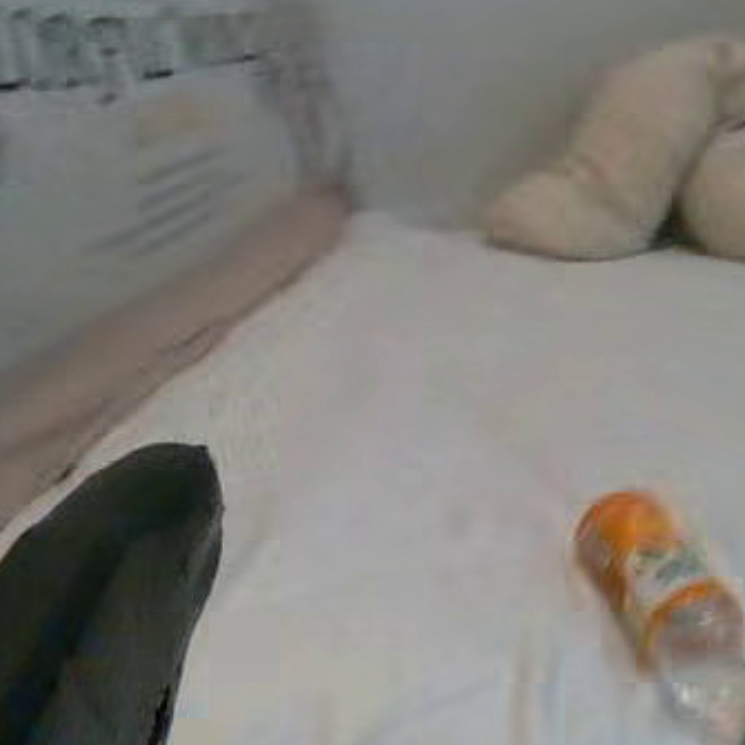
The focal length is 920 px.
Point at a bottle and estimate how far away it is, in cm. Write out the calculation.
Location: (681, 617)
Opposite edges: (653, 670), (741, 618)
Size in the image = √((741 − 653)² + (670 − 618)²) = 102 px
Actual size ≈ 5.1 cm
Distance = focal length × actual size ÷ size in the image = 920 × 5.1 ÷ 102 = 46.0 cm
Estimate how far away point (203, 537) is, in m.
0.10
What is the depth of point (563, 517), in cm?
58.3
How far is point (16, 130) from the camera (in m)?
0.65
